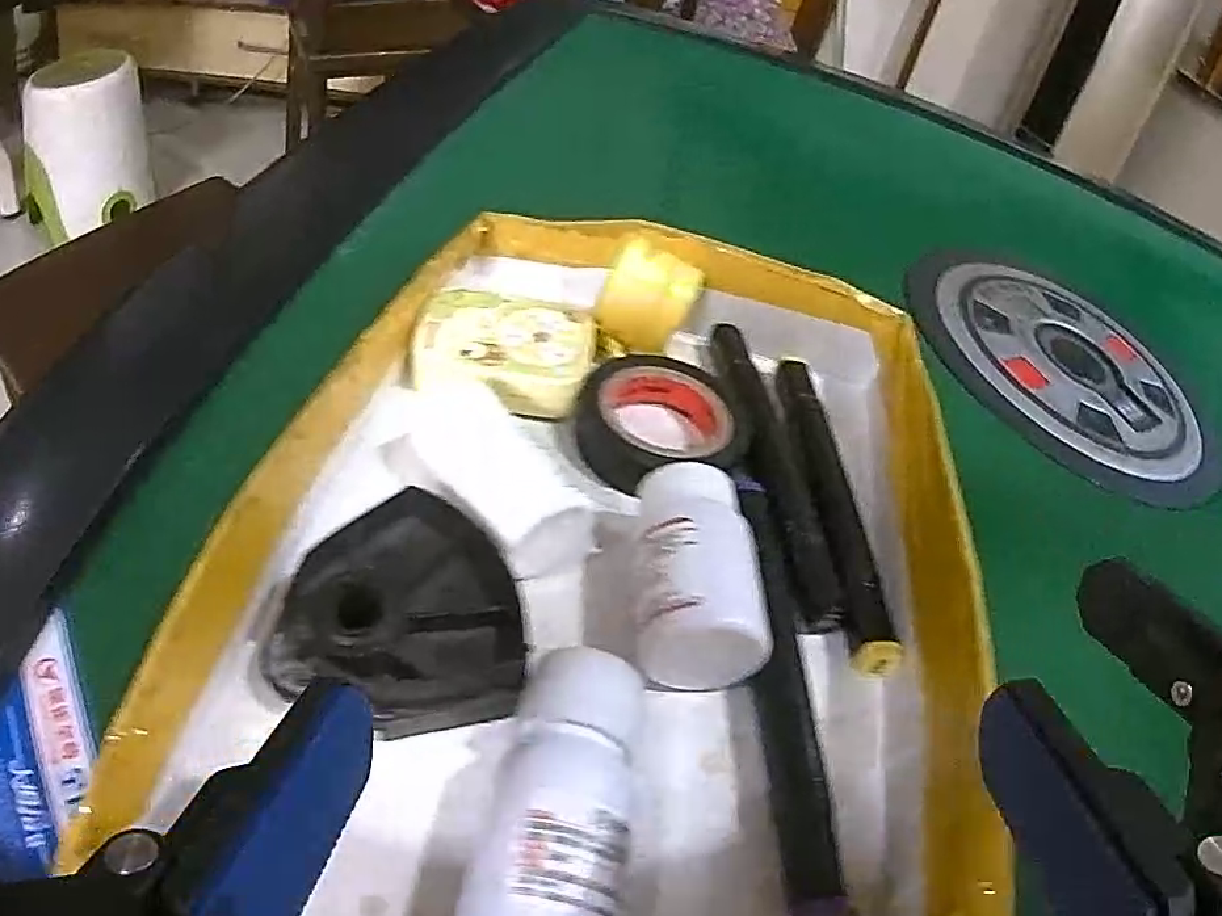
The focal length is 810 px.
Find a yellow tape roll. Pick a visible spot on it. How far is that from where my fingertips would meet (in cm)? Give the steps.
Where the fingertips would meet: at (673, 664), depth ≈ 13.1 cm
Yellow tape roll: at (647, 294), depth ≈ 29.9 cm
Forward = object depth − fingertip depth = 29.9 − 13.1 = 16.8 cm
Right of the fingertips ≈ -1.0 cm
Down from the fingertips ≈ -9.5 cm
Straight-line distance = √(forward² + right² + down²) = √(16.8² + (-1.0)² + (-9.5)²) = 19.3 cm
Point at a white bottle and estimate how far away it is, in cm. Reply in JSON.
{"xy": [538, 904], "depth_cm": 13.7}
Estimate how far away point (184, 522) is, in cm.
21.6
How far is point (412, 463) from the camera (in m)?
0.247
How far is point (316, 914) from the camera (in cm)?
14.8
